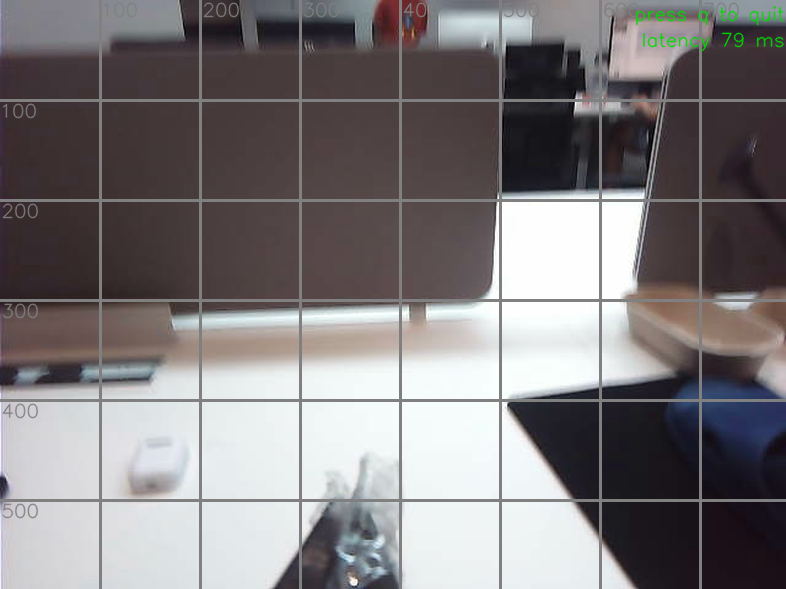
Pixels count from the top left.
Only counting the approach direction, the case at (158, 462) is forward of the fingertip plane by 27 cm.
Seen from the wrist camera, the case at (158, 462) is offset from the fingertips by 20 cm to the left.
